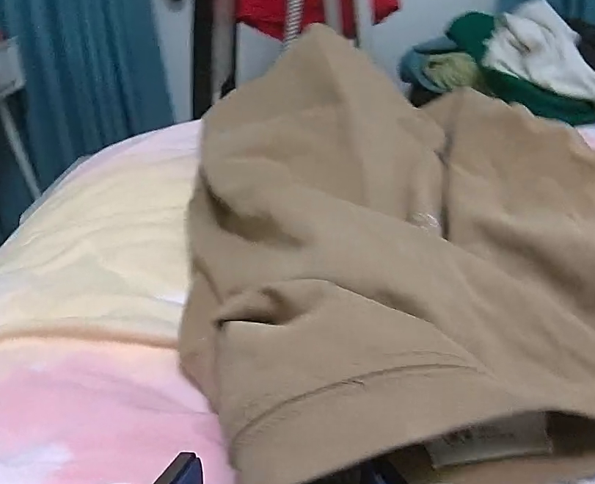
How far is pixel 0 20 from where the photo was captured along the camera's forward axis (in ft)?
4.91

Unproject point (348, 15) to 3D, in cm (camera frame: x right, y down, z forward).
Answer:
(12.0, -54.0, 121.9)

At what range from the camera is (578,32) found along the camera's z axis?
1.21 m

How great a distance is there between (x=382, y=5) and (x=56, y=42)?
1011mm

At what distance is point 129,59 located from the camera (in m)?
1.57

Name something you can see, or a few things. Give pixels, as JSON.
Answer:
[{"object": "tan knit garment", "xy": [460, 278]}]

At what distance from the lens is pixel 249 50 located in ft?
5.14

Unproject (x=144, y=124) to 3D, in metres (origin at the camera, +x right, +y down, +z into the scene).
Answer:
(-0.482, -0.386, 1.682)

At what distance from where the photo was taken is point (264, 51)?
1.57m

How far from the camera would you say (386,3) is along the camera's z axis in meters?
1.25

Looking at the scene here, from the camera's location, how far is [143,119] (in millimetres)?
1678

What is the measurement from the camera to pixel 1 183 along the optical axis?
170.9 cm
